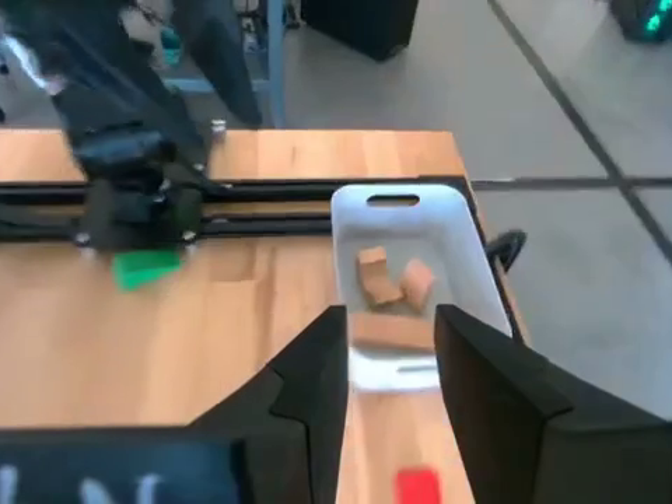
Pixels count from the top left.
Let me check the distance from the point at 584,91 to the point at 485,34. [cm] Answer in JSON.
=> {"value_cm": 63.3}
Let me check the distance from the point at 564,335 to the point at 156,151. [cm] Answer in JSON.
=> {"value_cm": 134.6}
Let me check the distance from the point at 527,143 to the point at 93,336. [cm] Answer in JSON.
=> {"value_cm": 192.0}
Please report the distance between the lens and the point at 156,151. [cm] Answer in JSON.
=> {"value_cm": 42.0}
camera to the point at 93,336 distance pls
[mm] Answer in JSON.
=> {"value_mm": 428}
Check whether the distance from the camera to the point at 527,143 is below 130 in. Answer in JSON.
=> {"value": true}
